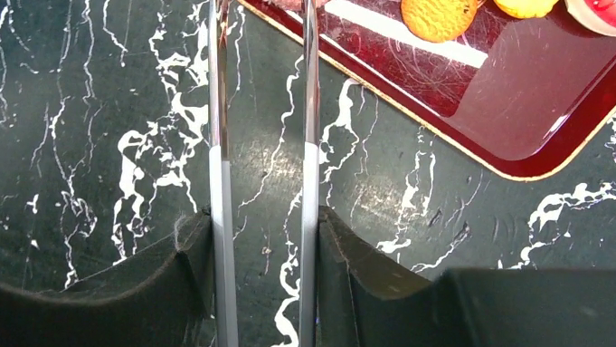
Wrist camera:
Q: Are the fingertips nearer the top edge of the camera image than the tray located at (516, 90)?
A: no
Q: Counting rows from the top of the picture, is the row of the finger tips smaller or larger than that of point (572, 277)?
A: smaller
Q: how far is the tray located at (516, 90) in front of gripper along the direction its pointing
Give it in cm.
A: 10.5
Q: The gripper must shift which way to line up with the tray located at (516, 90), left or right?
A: right
